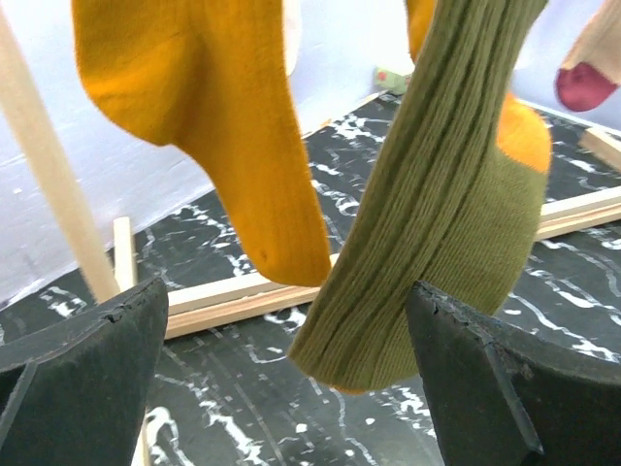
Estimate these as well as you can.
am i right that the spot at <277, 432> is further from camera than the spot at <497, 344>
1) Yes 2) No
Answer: 1
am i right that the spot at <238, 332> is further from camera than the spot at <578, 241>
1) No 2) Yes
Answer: 1
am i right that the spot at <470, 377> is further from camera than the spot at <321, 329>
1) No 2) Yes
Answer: 1
